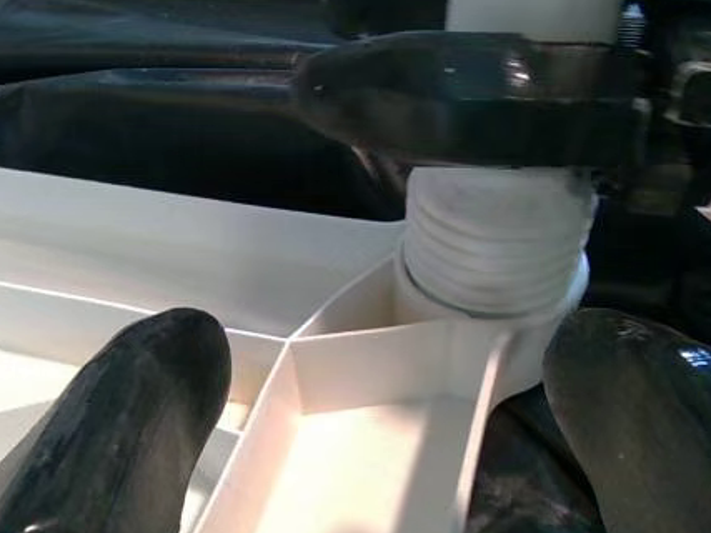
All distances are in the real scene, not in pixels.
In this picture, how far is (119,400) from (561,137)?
0.083m

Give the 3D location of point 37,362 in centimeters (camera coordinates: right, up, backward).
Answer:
(-9.9, -3.0, -20.5)

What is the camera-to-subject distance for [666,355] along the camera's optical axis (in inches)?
3.05

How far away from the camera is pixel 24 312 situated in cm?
19.9

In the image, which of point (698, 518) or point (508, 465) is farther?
point (508, 465)

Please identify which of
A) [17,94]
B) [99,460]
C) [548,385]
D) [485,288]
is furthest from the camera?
[17,94]

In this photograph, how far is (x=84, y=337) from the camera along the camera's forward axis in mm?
196

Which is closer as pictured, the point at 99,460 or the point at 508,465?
the point at 99,460

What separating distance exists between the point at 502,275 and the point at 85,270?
141mm

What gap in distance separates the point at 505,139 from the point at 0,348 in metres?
0.175

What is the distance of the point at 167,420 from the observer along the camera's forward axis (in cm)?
7.7

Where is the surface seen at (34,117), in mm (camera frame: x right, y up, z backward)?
(-131, 61, -270)

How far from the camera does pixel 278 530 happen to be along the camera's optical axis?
6.51 inches

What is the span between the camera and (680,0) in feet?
0.397

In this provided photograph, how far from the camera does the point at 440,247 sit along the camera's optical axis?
0.553ft

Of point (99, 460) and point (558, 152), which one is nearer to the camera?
point (99, 460)

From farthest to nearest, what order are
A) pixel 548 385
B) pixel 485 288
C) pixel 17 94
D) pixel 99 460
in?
pixel 17 94 > pixel 485 288 > pixel 548 385 > pixel 99 460

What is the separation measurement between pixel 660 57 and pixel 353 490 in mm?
120

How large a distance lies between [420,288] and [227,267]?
0.069 meters

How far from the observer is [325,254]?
20.6cm

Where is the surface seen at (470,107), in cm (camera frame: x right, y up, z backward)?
(1.9, 2.6, -11.1)

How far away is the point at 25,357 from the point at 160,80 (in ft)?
0.370

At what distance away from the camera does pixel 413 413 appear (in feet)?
0.607
